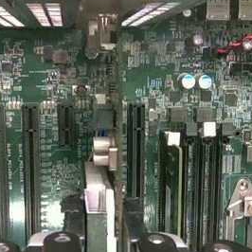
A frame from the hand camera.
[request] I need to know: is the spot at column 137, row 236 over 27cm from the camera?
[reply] nope
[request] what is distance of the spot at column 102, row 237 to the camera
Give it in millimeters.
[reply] 138mm
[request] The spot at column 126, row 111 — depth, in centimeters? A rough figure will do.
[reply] 22cm
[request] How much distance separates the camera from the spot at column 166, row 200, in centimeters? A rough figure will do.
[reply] 22cm
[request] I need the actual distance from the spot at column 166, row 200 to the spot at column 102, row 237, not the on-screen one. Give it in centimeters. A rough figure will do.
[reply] 9cm
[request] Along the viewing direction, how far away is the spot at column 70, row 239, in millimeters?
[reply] 108mm
